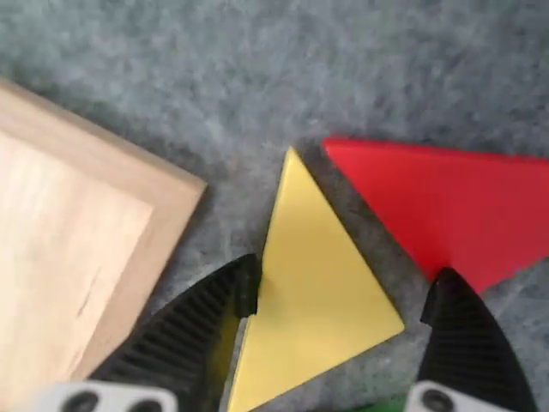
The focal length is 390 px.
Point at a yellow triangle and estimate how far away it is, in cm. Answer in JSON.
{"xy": [300, 249], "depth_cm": 11.0}
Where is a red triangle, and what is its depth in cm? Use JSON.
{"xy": [437, 207], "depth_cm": 11.0}
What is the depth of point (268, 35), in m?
0.101
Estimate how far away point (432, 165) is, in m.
0.105
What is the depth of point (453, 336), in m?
0.088
